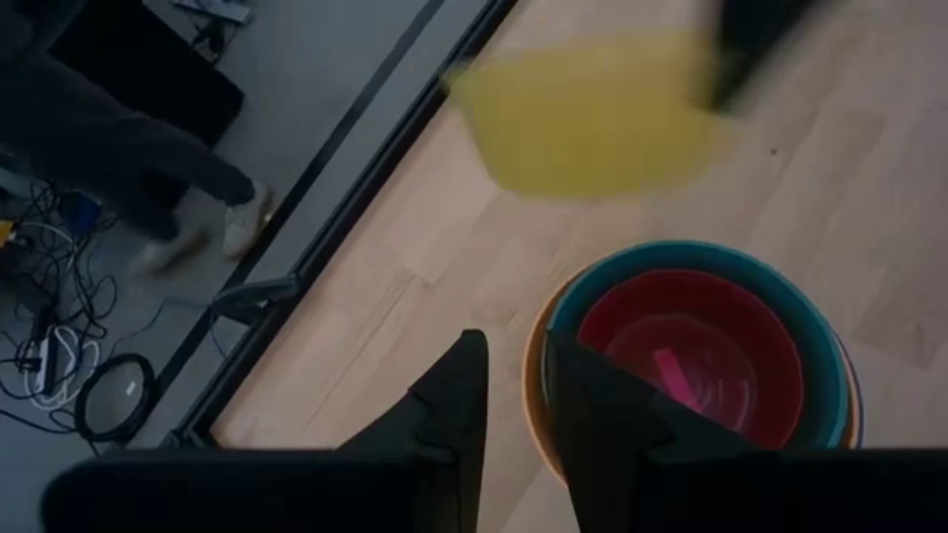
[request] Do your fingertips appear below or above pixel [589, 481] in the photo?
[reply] above
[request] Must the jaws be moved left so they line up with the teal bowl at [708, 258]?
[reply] no
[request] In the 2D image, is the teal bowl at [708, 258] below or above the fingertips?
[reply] above
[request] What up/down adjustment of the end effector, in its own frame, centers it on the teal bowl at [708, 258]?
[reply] down: 3.5 centimeters
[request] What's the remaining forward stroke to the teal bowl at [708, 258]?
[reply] 17.5 centimeters
